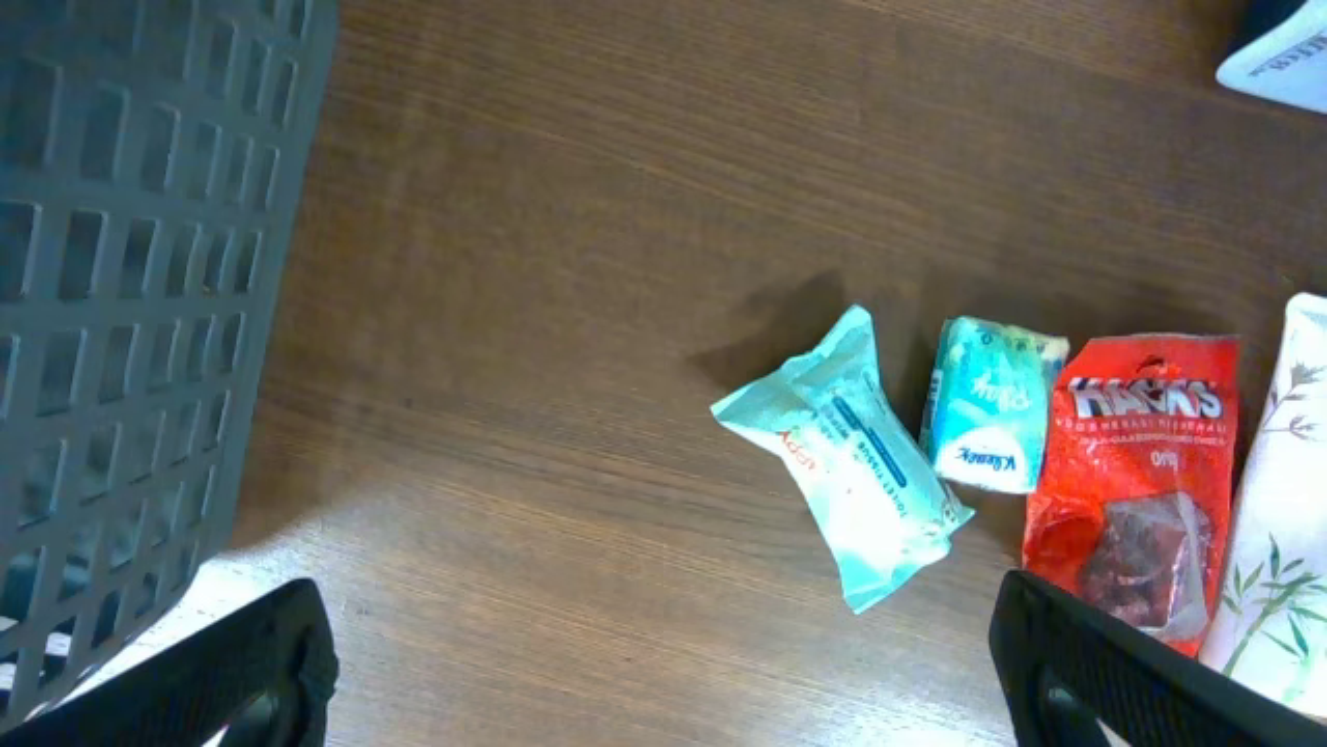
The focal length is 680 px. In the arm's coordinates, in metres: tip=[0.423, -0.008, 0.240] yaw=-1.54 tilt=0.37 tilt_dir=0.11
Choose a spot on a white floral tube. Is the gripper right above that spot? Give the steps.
White floral tube: at (1265, 650)
Going straight down, the gripper lands at: (679, 399)
Error right in the image ~ 0.271 m
Error up in the image ~ -0.105 m
Image right, in the arm's axes = (cos(yaw), sin(yaw)) = (cos(-1.54), sin(-1.54)) = (0.031, -1.000)
Image up, in the arm's axes = (-sin(yaw), cos(yaw)) = (1.000, 0.031)
Move = error right * image right + error up * image up = 0.271 * (0.031, -1.000) + (-0.105) * (1.000, 0.031) = (-0.097, -0.274) m
Goal = tip + move = (0.423, -0.008) + (-0.097, -0.274) = (0.326, -0.282) m
Distance to move = sqrt((-0.097)**2 + (-0.274)**2) = 0.291 m
Lined up (within 0.02 m)? 0.291 >= 0.02, so no
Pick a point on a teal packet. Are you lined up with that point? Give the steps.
Teal packet: at (813, 413)
Going straight down, the gripper lands at: (679, 399)
Error right in the image ~ 0.061 m
Error up in the image ~ 0.000 m
Image right, in the arm's axes = (cos(yaw), sin(yaw)) = (cos(-1.54), sin(-1.54)) = (0.031, -1.000)
Image up, in the arm's axes = (-sin(yaw), cos(yaw)) = (1.000, 0.031)
Move = error right * image right + error up * image up = 0.061 * (0.031, -1.000) + 0.000 * (1.000, 0.031) = (0.002, -0.061) m
Goal = tip + move = (0.423, -0.008) + (0.002, -0.061) = (0.425, -0.069) m
Distance to move = sqrt(0.002**2 + (-0.061)**2) = 0.061 m
Lined up (within 0.02 m)? 0.061 >= 0.02, so no
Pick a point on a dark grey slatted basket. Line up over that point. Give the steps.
Dark grey slatted basket: at (162, 90)
Going straight down, the gripper lands at: (679, 399)
Error right in the image ~ -0.165 m
Error up in the image ~ 0.112 m
Image right, in the arm's axes = (cos(yaw), sin(yaw)) = (cos(-1.54), sin(-1.54)) = (0.031, -1.000)
Image up, in the arm's axes = (-sin(yaw), cos(yaw)) = (1.000, 0.031)
Move = error right * image right + error up * image up = -0.165 * (0.031, -1.000) + 0.112 * (1.000, 0.031) = (0.107, 0.168) m
Goal = tip + move = (0.423, -0.008) + (0.107, 0.168) = (0.530, 0.160) m
Distance to move = sqrt(0.107**2 + 0.168**2) = 0.199 m
Lined up before the move (within 0.02 m)? 0.199 >= 0.02, so no
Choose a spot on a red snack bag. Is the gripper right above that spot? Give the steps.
Red snack bag: at (1131, 499)
Going straight down, the gripper lands at: (679, 399)
Error right in the image ~ 0.208 m
Error up in the image ~ -0.037 m
Image right, in the arm's axes = (cos(yaw), sin(yaw)) = (cos(-1.54), sin(-1.54)) = (0.031, -1.000)
Image up, in the arm's axes = (-sin(yaw), cos(yaw)) = (1.000, 0.031)
Move = error right * image right + error up * image up = 0.208 * (0.031, -1.000) + (-0.037) * (1.000, 0.031) = (-0.031, -0.209) m
Goal = tip + move = (0.423, -0.008) + (-0.031, -0.209) = (0.392, -0.217) m
Distance to move = sqrt((-0.031)**2 + (-0.209)**2) = 0.211 m
Lined up (within 0.02 m)? 0.211 >= 0.02, so no
